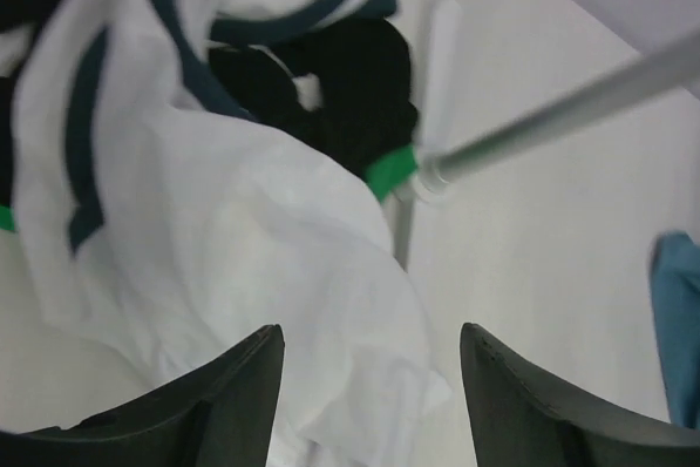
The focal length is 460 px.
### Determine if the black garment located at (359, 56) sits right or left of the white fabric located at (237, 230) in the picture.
Right

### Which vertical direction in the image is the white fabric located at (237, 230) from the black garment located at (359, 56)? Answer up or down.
Down

